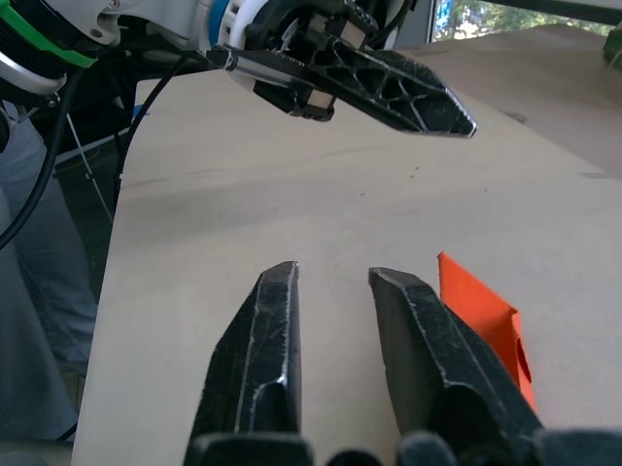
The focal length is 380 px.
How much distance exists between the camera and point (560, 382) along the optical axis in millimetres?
185

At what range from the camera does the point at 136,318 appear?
23.1 centimetres

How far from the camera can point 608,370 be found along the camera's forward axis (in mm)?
188

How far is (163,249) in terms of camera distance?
0.906 feet

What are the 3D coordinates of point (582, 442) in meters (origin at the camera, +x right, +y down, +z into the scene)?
(0.035, 0.027, 0.048)

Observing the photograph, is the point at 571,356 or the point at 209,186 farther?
the point at 209,186

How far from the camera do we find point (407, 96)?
152mm

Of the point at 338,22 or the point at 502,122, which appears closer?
the point at 338,22

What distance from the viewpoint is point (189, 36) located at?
19.7 centimetres

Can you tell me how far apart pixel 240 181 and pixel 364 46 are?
0.618 feet

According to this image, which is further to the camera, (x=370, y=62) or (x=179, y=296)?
(x=179, y=296)

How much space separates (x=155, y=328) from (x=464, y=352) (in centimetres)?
20.4

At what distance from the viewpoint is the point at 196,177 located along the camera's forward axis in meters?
0.345

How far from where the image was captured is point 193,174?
0.350 metres

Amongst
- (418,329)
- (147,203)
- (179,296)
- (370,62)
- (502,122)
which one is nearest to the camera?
(418,329)

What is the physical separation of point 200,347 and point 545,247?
9.17 inches

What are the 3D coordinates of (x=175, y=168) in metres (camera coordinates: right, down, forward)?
(-0.128, -0.059, 0.358)

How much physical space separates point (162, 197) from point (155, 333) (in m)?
0.139

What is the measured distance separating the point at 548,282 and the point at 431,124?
148mm

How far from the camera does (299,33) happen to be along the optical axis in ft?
0.577

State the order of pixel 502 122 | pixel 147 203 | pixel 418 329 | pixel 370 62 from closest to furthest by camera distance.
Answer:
pixel 418 329
pixel 370 62
pixel 147 203
pixel 502 122

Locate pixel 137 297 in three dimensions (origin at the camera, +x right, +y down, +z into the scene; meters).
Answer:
(-0.112, 0.043, 0.244)

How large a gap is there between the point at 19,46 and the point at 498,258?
31.5 cm
